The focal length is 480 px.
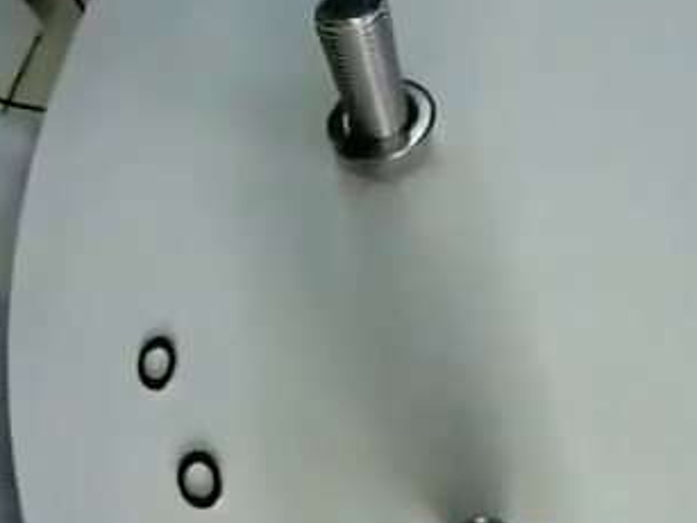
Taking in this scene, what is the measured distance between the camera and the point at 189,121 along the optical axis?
0.208 m

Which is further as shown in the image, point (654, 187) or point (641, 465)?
point (654, 187)

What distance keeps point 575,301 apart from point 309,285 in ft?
0.278

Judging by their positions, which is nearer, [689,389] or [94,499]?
[689,389]

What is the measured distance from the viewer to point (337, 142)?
160 millimetres

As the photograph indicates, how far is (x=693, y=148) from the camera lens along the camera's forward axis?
5.70 inches

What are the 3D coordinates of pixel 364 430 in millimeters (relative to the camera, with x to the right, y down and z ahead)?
(4, 49, 136)

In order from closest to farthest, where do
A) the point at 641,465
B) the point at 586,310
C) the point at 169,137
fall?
the point at 641,465
the point at 586,310
the point at 169,137

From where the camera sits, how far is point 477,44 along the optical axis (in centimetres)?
18.6

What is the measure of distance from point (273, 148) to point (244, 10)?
11.0cm

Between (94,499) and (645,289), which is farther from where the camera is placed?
(94,499)

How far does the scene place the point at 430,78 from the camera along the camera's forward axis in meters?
0.182

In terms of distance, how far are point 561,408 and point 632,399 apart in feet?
0.073

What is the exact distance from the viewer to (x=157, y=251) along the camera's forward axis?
7.20 inches

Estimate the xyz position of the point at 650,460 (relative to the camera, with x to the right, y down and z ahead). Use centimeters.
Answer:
(8.5, 5.6, 11.0)

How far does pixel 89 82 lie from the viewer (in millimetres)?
255

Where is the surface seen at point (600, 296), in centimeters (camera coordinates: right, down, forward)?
(7.6, 0.9, 13.3)

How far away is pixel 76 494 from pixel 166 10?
0.266 metres

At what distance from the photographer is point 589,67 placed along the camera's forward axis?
0.169 m

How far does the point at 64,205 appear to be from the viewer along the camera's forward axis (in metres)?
0.215

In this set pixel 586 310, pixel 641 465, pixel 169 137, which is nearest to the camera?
pixel 641 465

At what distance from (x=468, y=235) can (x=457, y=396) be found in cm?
5.2

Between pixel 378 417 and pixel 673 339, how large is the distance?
0.095m
